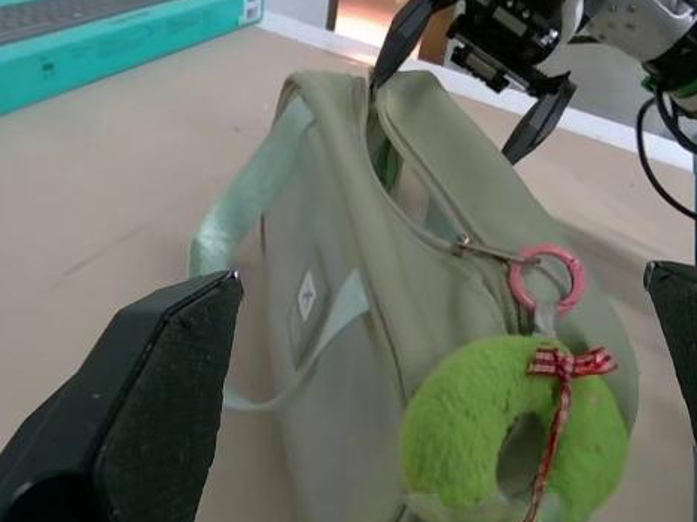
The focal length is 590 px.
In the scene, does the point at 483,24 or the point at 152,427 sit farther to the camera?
the point at 483,24

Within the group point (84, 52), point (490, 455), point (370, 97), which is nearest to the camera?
point (490, 455)

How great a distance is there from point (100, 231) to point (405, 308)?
0.293m

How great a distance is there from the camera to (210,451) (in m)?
0.086

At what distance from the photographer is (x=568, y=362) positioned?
153mm

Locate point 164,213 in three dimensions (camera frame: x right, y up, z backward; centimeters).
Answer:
(-13.2, 3.5, -43.7)

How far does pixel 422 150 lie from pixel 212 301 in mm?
188

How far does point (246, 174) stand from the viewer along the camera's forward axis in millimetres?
295

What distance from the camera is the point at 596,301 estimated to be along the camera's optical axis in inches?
7.41

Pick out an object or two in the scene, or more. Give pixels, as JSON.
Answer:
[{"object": "pink ring", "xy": [544, 278]}]

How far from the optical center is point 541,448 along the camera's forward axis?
15.1cm

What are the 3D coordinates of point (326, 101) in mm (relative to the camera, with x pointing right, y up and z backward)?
(-10, 77, -281)

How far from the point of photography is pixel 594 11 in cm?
34.6

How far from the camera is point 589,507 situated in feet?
0.488

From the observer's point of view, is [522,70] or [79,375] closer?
[79,375]

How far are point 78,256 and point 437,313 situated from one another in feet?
0.927

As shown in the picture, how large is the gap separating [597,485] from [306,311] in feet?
0.435

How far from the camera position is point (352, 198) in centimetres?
22.9
